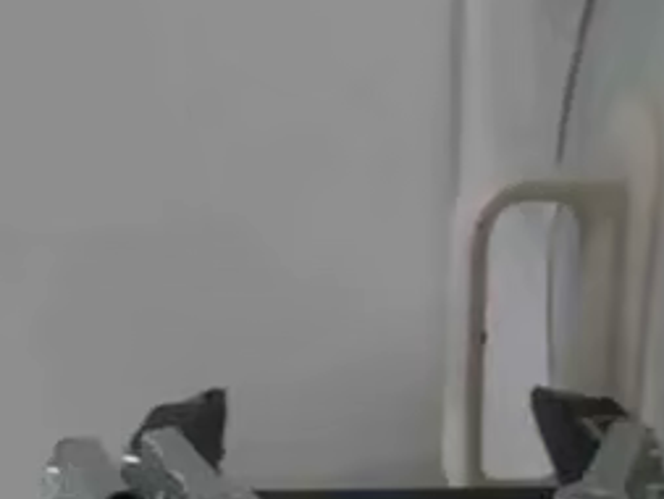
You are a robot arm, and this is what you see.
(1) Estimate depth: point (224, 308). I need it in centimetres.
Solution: 66.5 centimetres
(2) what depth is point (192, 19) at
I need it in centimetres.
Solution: 60.7 centimetres
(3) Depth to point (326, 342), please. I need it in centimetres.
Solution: 67.1 centimetres
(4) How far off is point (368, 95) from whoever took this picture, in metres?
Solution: 0.620 metres
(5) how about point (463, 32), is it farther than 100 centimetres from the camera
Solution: nope
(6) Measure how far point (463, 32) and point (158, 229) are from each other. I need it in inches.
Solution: 10.5 inches
